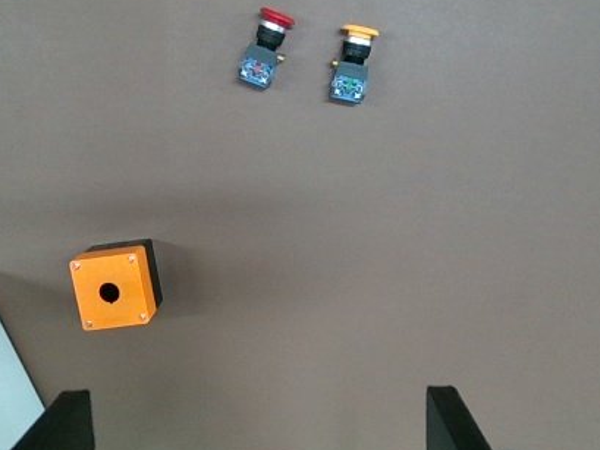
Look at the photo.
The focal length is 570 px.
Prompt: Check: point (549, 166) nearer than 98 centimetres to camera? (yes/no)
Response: yes

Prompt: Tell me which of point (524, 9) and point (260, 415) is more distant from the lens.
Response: point (260, 415)

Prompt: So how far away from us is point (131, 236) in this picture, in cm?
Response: 64.1 centimetres

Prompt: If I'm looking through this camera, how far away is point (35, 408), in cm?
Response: 66.5 centimetres

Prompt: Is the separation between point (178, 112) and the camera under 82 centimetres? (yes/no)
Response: yes

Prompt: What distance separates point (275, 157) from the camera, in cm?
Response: 62.1 centimetres

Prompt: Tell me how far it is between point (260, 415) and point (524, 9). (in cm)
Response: 54.6 centimetres

